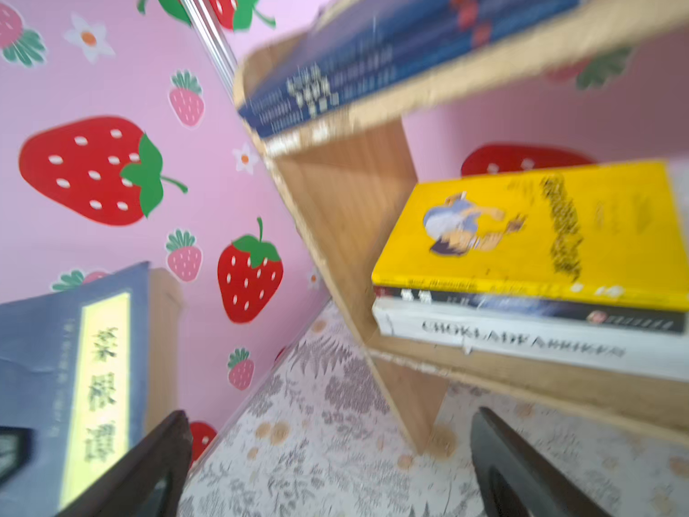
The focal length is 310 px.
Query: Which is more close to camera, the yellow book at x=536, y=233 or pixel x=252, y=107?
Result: pixel x=252, y=107
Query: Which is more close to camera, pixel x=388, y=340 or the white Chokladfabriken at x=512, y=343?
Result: the white Chokladfabriken at x=512, y=343
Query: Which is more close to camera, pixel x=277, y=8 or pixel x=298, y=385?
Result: pixel x=277, y=8
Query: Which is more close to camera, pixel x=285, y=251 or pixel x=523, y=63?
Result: pixel x=523, y=63
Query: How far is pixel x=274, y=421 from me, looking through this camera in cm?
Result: 56.7 cm
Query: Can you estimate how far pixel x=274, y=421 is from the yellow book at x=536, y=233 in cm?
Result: 52.2 cm
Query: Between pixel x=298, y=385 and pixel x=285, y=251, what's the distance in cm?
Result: 30.0 cm
